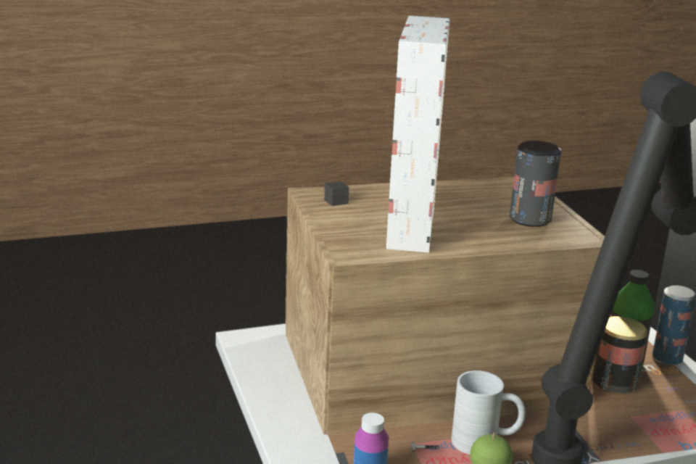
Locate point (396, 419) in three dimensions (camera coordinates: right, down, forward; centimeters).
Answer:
(7.5, 28.5, 143.0)

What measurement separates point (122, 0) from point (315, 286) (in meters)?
2.172

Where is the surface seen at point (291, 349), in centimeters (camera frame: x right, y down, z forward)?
(-9.9, 20.5, 163.7)

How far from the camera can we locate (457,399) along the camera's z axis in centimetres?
137.3

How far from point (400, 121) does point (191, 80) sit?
2.282 metres

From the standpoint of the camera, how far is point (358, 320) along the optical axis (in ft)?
4.408

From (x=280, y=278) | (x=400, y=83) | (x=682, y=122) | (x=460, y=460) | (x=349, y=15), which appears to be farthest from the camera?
(x=349, y=15)

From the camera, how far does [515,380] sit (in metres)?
1.457

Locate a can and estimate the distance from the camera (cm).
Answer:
(673, 325), 160.4 cm

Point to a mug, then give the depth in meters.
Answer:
[481,409], 1.348 meters

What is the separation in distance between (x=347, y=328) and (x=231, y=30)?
2.279 m

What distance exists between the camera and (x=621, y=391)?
60.59 inches

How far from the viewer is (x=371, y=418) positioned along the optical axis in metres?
1.290

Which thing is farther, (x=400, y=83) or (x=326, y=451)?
(x=326, y=451)

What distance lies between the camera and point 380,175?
150.97 inches

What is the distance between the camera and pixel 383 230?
1423 millimetres

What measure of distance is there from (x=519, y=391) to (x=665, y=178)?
0.410 meters

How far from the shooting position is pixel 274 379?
154.7 cm

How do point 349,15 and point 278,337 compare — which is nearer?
point 278,337
